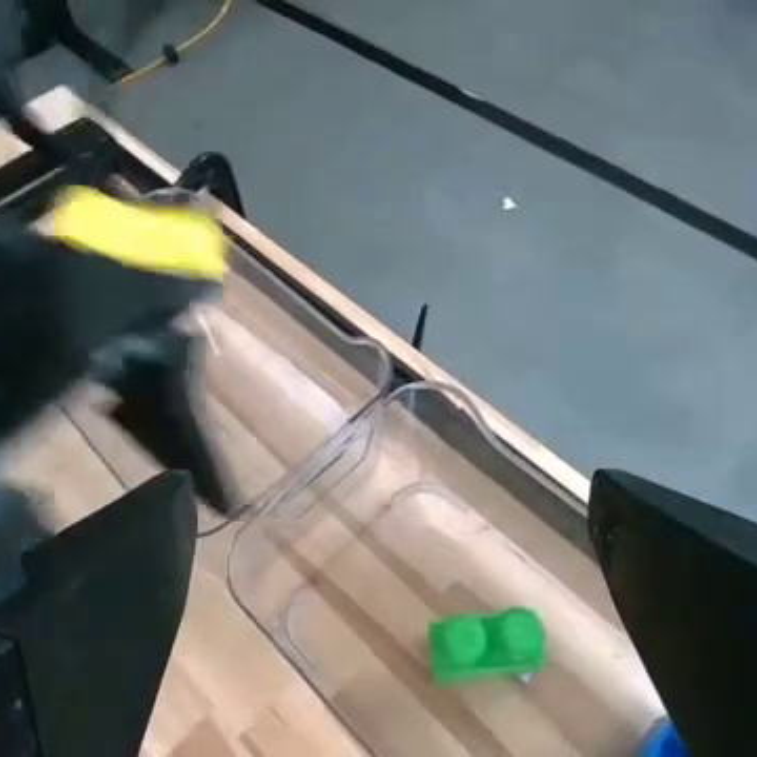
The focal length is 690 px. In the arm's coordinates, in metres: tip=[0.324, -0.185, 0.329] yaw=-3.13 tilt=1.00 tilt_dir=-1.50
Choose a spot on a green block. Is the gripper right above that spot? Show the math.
Green block: at (484, 644)
Where the gripper would land: below the image
Gap right in the image ≈ 0.046 m
Gap up in the image ≈ 0.057 m
Image right, in the arm's axes = (cos(yaw), sin(yaw)) = (cos(-3.13), sin(-3.13)) = (-1.000, -0.012)
Image up, in the arm's axes = (-sin(yaw), cos(yaw)) = (0.012, -1.000)
Move = gap right · image right + gap up · image up = 0.046 · (-1.000, -0.012) + 0.057 · (0.012, -1.000) = (-0.045, -0.058) m
New position = tip + move = (0.324, -0.185) + (-0.045, -0.058) = (0.279, -0.243) m
Length of the move = √((-0.045)² + (-0.058)²) = 0.073 m
Lined up (within 0.02 m)? 0.073 ≥ 0.02, so no
